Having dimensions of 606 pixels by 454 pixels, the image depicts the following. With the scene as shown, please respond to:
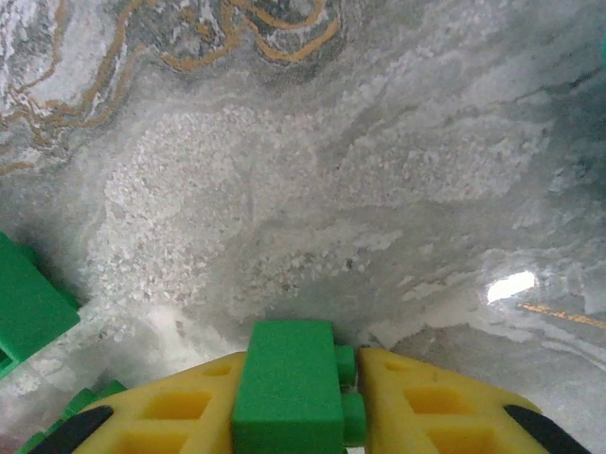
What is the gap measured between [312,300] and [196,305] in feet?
0.103

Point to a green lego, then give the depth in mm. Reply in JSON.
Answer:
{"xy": [288, 389], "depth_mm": 71}

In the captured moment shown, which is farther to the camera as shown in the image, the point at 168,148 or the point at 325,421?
the point at 168,148

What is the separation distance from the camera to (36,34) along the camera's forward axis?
0.085 meters

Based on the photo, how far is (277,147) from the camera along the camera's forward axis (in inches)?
3.21

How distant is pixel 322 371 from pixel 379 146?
0.048 metres

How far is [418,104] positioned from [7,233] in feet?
0.372

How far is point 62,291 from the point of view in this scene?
102mm

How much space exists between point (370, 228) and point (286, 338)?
0.105 feet

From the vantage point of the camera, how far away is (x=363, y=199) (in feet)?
0.267

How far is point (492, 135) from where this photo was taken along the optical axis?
7.3 cm

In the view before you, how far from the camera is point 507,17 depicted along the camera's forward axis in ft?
0.219

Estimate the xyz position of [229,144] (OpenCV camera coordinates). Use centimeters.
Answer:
(-1.7, -1.9, 8.3)

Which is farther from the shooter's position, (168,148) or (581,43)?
(168,148)

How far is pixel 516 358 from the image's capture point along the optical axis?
8.5 cm

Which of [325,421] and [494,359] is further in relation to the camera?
[494,359]

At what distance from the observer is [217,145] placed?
0.276 feet

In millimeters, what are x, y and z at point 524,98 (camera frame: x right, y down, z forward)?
(42, -25, 70)
